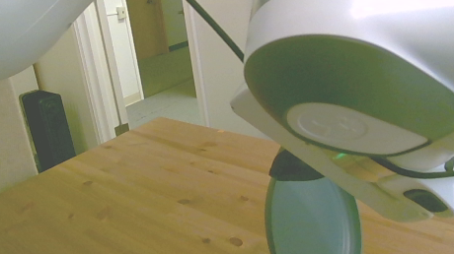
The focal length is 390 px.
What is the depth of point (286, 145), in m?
0.363
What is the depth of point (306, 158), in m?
0.363
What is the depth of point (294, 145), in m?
0.356
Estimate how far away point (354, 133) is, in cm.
19.2
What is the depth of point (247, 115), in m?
0.361
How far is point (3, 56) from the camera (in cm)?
22.4
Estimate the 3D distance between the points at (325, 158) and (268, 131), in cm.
5.5
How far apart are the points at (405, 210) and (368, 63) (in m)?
0.241
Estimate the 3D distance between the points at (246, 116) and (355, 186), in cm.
11.8
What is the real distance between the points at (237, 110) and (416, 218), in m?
0.179
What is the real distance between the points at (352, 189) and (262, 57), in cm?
23.7
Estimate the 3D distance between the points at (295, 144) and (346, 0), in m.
0.211
